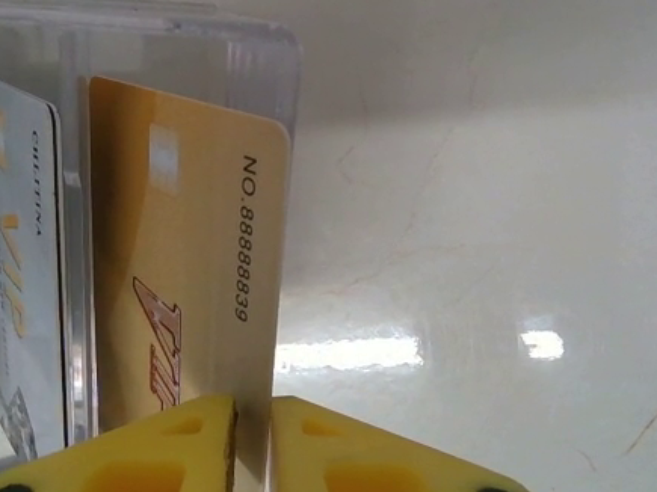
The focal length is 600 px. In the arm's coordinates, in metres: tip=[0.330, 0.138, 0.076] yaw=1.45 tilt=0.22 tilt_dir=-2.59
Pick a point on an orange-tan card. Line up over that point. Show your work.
Orange-tan card: pixel (195, 257)
Where the gripper would land: (253, 423)
Error right in the picture ≈ -0.011 m
Error up in the picture ≈ 0.024 m
Picture right, in the arm's axes = (cos(yaw), sin(yaw)) = (cos(1.45), sin(1.45)) = (0.121, 0.993)
Picture up, in the arm's axes = (-sin(yaw), cos(yaw)) = (-0.993, 0.121)
Move = error right × picture right + error up × picture up = -0.011 × (0.121, 0.993) + 0.024 × (-0.993, 0.121) = (-0.025, -0.008) m
Goal = tip + move = (0.330, 0.138) + (-0.025, -0.008) = (0.305, 0.130) m
Length of the move = √((-0.025)² + (-0.008)²) = 0.026 m
Lined up already (within 0.02 m)? 0.026 ≥ 0.02, so no
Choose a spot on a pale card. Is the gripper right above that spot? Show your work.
Pale card: pixel (14, 257)
Where the gripper would land: (253, 423)
Error right in the picture ≈ -0.052 m
Error up in the picture ≈ 0.016 m
Picture right, in the arm's axes = (cos(yaw), sin(yaw)) = (cos(1.45), sin(1.45)) = (0.121, 0.993)
Picture up, in the arm's axes = (-sin(yaw), cos(yaw)) = (-0.993, 0.121)
Move = error right × picture right + error up × picture up = -0.052 × (0.121, 0.993) + 0.016 × (-0.993, 0.121) = (-0.022, -0.050) m
Goal = tip + move = (0.330, 0.138) + (-0.022, -0.050) = (0.308, 0.088) m
Length of the move = √((-0.022)² + (-0.050)²) = 0.055 m
Lined up (within 0.02 m)? 0.055 ≥ 0.02, so no
